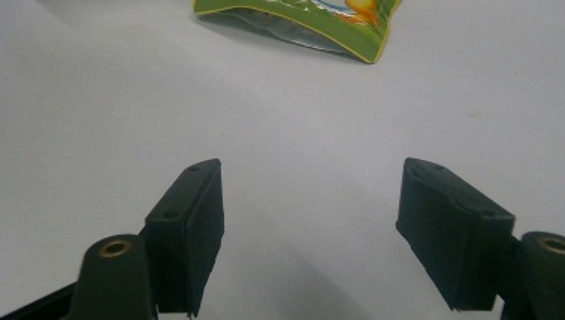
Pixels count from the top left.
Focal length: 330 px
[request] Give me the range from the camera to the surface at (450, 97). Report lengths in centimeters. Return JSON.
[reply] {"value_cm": 20.0}
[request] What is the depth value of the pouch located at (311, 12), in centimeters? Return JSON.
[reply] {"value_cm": 21.9}
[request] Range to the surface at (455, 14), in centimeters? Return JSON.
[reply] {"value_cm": 26.0}
